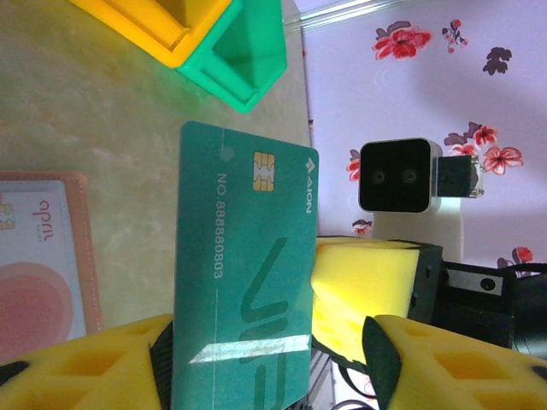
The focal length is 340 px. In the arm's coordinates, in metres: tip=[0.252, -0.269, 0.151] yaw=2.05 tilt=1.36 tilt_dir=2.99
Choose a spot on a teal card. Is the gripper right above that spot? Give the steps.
Teal card: at (244, 273)
Spot straight below the gripper: (262, 310)
Offset right in the picture ≈ -0.010 m
Offset up in the picture ≈ 0.010 m
Picture right, in the arm's axes = (cos(yaw), sin(yaw)) = (cos(2.05), sin(2.05)) = (-0.461, 0.887)
Picture up, in the arm's axes = (-sin(yaw), cos(yaw)) = (-0.887, -0.461)
Move = offset right * picture right + offset up * picture up = -0.010 * (-0.461, 0.887) + 0.010 * (-0.887, -0.461) = (-0.004, -0.013) m
Goal = tip + move = (0.252, -0.269) + (-0.004, -0.013) = (0.248, -0.282) m
Distance to move = sqrt((-0.004)^2 + (-0.013)^2) = 0.014 m
Lined up (within 0.02 m)? 0.014 < 0.02, so yes
